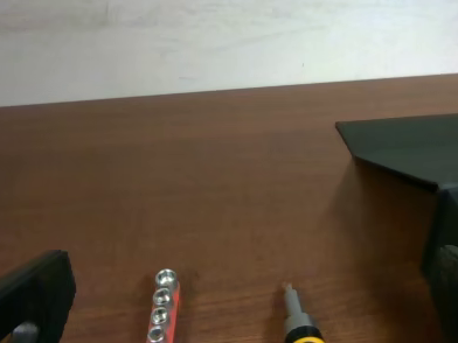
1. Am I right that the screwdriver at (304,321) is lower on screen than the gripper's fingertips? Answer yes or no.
yes
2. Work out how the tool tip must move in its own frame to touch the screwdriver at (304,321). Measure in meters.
0.033 m right; 0.142 m down; 0.094 m forward
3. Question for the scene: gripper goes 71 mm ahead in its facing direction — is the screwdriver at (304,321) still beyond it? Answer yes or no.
yes
